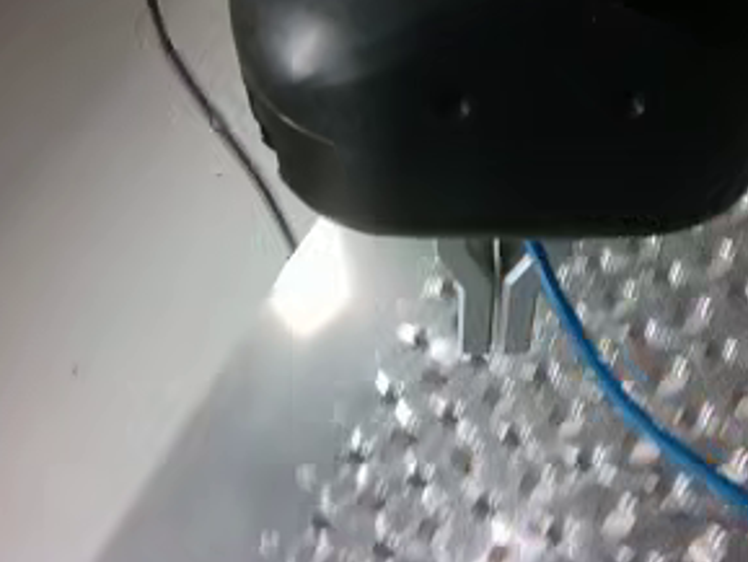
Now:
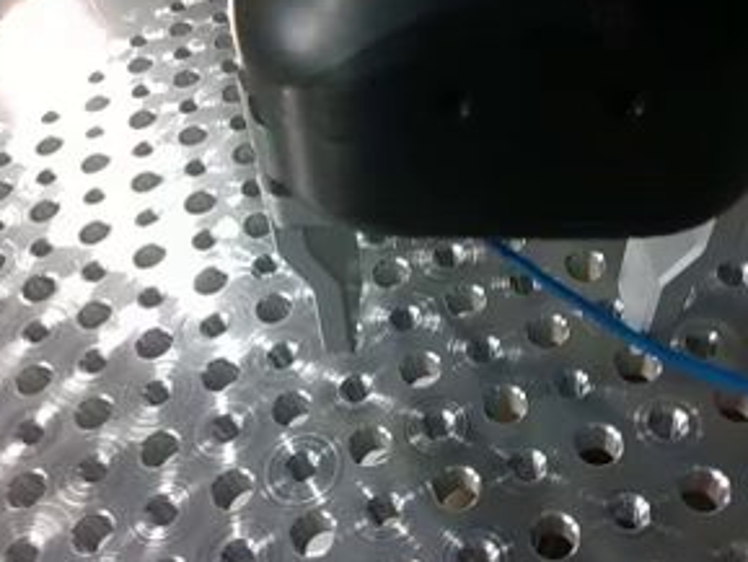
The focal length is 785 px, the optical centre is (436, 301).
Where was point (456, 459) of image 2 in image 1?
out of view
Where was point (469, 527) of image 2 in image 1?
out of view
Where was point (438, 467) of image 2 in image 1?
out of view
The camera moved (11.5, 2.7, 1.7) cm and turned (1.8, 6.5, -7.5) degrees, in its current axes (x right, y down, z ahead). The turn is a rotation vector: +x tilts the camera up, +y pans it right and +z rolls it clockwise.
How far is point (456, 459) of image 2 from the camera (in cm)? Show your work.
Same point in image 1: out of view, so can't triangulate
Depth by eye: about 15.4 cm
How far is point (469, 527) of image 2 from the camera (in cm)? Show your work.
Same point in image 1: out of view, so can't triangulate
Depth by eye: about 14.6 cm
